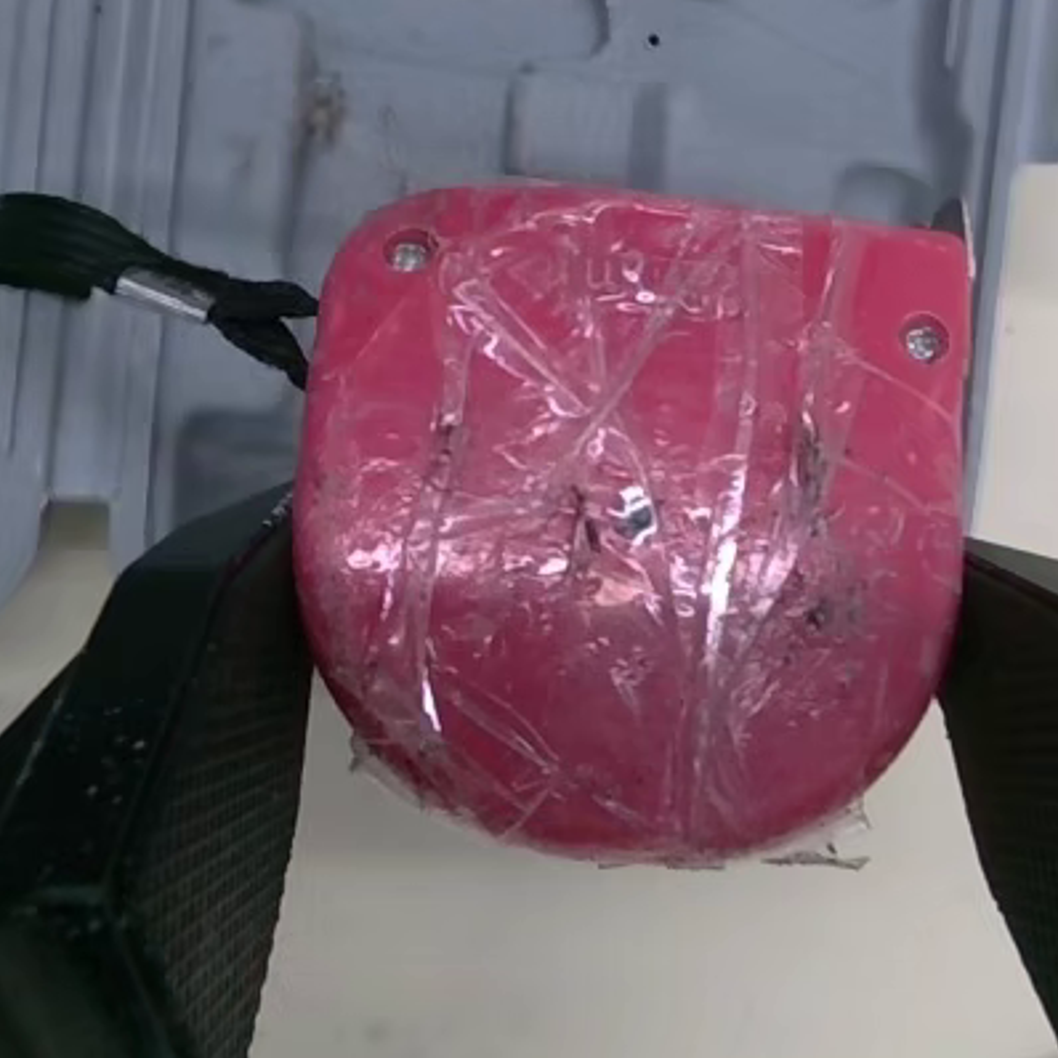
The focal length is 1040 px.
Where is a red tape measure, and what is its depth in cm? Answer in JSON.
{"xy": [628, 610], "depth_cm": 8.2}
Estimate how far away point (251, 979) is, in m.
0.08
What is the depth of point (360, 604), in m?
0.08
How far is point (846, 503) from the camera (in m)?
0.09
